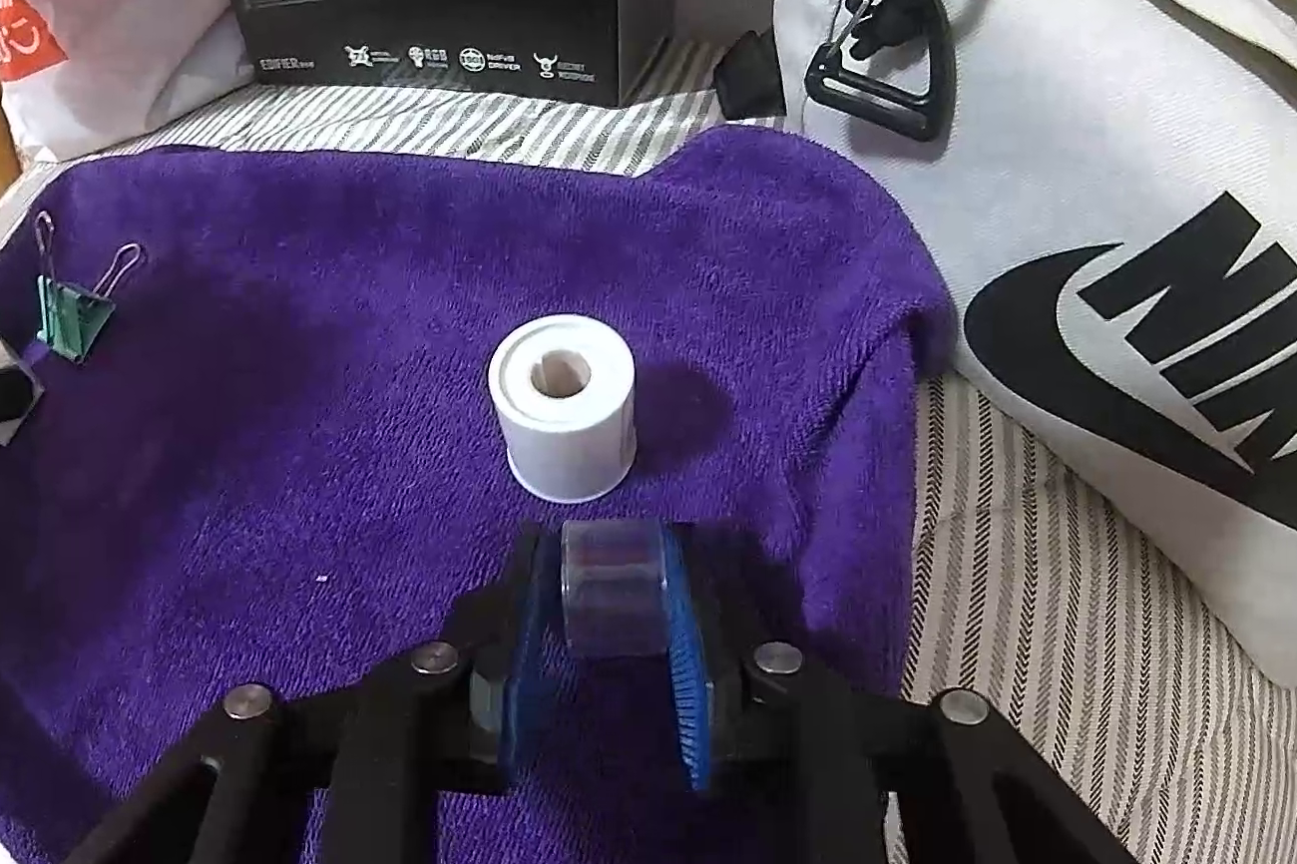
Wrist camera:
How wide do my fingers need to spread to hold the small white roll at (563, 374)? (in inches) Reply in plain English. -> The physical width of the small white roll at (563, 374) comes out to 1.0 in.
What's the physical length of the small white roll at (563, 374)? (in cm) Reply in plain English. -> The overall length of the small white roll at (563, 374) works out to 4.1 cm.
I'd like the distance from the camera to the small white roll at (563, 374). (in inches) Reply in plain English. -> Measured from the camera, the small white roll at (563, 374) is 5.0 in away.
